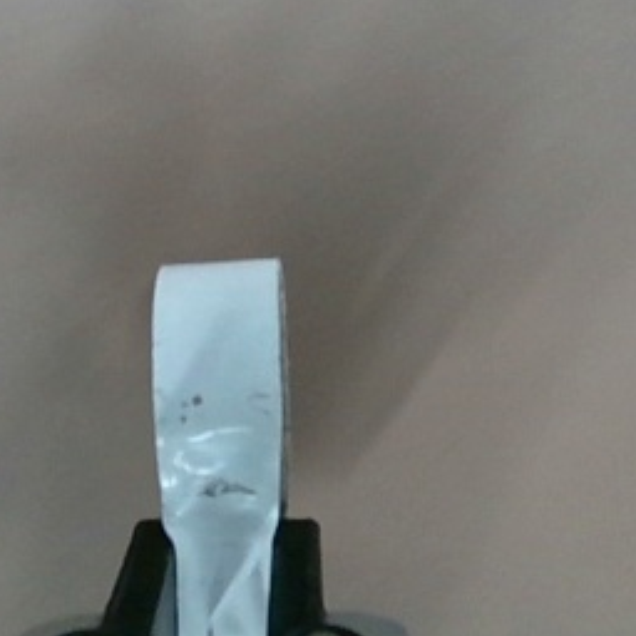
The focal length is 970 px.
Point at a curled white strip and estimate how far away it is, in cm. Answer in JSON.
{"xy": [219, 455], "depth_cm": 14.6}
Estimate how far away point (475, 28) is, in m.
0.174
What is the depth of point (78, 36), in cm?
16.5
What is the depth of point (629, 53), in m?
0.179
